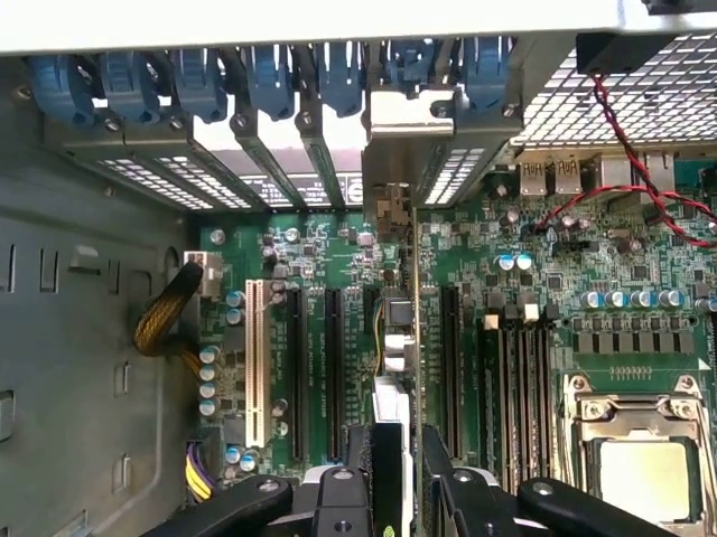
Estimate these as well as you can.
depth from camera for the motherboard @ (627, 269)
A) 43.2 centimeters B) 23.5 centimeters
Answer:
B
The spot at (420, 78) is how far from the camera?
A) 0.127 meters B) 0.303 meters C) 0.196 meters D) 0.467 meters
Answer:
A
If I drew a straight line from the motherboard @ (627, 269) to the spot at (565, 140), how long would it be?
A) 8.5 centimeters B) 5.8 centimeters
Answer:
A
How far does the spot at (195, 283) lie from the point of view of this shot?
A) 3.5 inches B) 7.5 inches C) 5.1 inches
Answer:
B
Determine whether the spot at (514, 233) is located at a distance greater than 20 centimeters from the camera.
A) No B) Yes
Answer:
B
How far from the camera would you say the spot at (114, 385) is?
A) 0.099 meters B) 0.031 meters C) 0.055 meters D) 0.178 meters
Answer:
D
